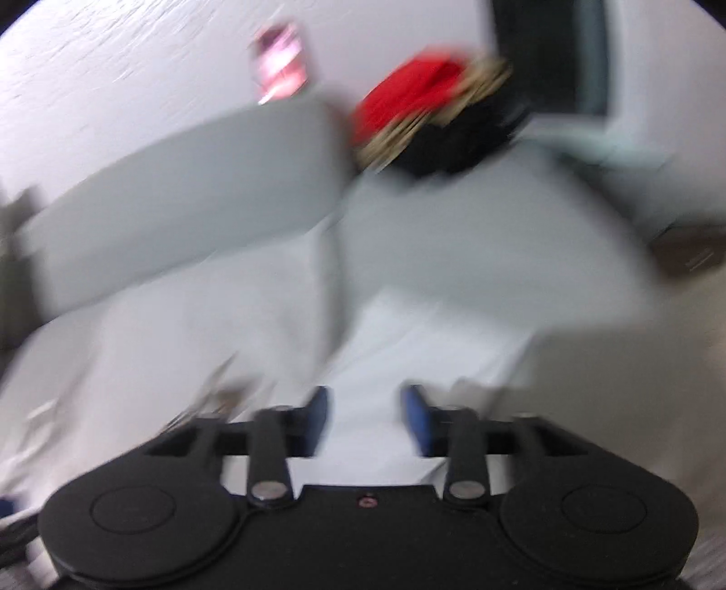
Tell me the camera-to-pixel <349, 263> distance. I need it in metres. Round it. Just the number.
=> 0.39
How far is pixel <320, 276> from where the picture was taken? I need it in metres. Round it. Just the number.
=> 0.42
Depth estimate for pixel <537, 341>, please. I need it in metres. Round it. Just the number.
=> 0.20
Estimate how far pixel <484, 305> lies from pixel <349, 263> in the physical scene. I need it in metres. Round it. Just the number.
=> 0.19
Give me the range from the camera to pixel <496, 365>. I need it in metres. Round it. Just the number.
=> 0.20
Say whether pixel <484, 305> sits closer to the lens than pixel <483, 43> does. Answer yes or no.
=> Yes.
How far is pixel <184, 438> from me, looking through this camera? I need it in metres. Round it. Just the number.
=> 0.07
